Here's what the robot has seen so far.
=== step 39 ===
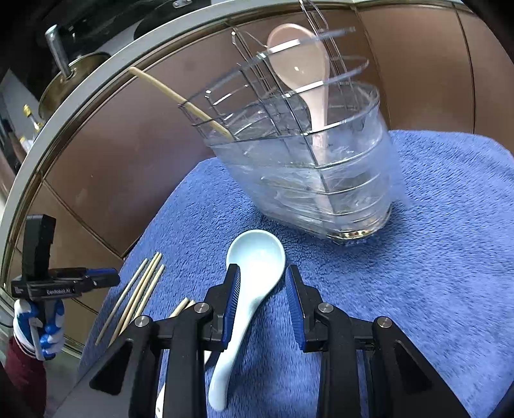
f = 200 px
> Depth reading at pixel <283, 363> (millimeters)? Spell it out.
one hundred eight millimetres
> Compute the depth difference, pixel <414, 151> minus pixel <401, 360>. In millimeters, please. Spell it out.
one hundred fifteen millimetres
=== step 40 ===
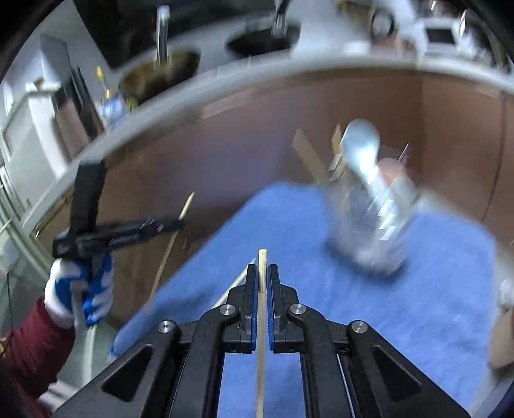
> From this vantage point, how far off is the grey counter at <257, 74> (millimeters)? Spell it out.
three hundred forty-eight millimetres
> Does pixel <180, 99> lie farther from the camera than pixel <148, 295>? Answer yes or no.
no
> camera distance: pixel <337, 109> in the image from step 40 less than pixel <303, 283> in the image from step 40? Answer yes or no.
no
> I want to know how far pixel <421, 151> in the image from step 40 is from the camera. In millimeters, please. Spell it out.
six hundred sixty-four millimetres
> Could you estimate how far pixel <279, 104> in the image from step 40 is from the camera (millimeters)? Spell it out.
four hundred three millimetres
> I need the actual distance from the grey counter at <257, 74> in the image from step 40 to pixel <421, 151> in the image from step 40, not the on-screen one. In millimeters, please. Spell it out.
eight hundred eighteen millimetres
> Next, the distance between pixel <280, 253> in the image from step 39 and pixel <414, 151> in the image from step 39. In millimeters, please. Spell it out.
one hundred eighty-six millimetres
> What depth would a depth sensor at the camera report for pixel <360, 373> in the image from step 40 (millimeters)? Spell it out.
forty-five millimetres
